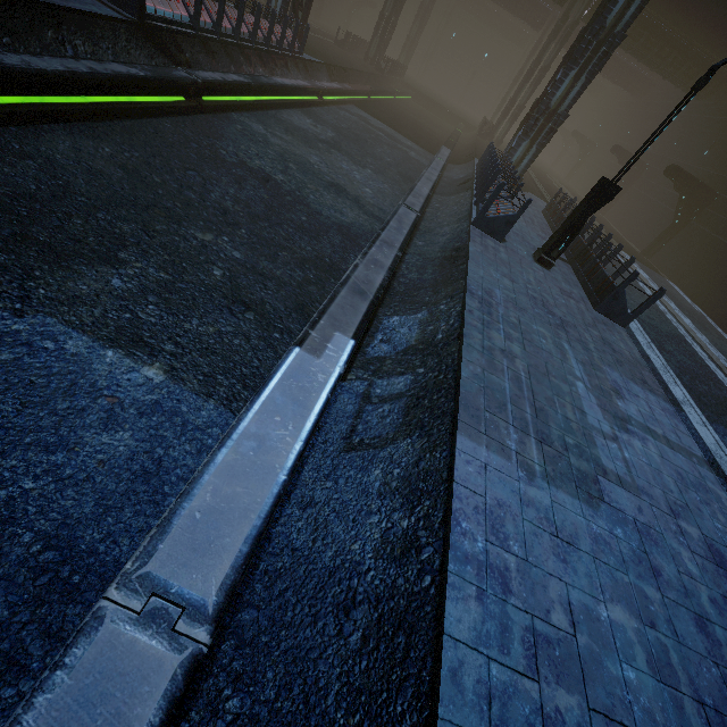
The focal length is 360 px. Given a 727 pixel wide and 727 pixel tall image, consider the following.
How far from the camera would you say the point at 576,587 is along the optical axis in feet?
10.5

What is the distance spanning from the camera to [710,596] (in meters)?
3.92

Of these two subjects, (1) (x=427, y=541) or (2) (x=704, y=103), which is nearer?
(1) (x=427, y=541)

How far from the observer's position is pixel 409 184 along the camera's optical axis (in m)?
14.8

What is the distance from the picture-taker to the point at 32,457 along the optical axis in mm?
3025

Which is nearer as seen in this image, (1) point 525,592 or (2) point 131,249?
(1) point 525,592

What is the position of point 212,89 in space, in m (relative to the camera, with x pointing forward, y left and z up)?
(10.39, 4.30, 7.84)

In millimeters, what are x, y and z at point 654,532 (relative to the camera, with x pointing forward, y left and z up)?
(4266, -3419, -1980)

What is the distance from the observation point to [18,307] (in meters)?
3.86

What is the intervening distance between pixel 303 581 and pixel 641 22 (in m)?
42.7

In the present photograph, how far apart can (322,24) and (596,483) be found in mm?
59205

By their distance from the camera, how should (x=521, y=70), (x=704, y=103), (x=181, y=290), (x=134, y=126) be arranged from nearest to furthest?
1. (x=181, y=290)
2. (x=134, y=126)
3. (x=704, y=103)
4. (x=521, y=70)

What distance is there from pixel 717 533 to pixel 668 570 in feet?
5.74

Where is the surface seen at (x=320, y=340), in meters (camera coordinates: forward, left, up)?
(4.52, 0.53, 0.29)

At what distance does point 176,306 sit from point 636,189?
135ft

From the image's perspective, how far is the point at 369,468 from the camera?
404 centimetres

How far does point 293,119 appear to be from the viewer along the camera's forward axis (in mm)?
13641

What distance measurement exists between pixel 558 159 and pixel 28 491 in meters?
72.8

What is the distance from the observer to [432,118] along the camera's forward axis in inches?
1460

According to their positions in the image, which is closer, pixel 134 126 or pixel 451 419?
pixel 451 419

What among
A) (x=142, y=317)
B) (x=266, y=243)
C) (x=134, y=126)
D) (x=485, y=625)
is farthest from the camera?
(x=134, y=126)

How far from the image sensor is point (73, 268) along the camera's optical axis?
452 centimetres

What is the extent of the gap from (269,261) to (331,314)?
229 cm
